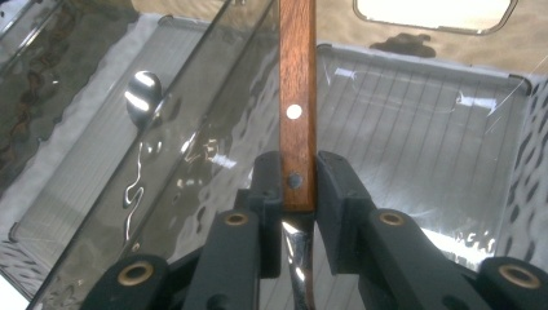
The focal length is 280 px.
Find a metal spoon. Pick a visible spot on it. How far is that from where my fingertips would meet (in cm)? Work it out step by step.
Where the fingertips would meet: pixel (295, 171), depth ~ 11.2 cm
Metal spoon: pixel (142, 97), depth ~ 23.2 cm
Forward = object depth - fingertip depth = 23.2 - 11.2 = 12.0 cm
Right of the fingertips ~ -11.7 cm
Down from the fingertips ~ -5.4 cm
Total distance = sqrt(forward**2 + right**2 + down**2) = sqrt(12.0**2 + (-11.7)**2 + (-5.4)**2) = 17.6 cm
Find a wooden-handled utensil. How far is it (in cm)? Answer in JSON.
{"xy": [297, 84], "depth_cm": 9.1}
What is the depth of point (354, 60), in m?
0.22
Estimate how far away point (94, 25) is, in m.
0.25
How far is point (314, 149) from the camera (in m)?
0.09
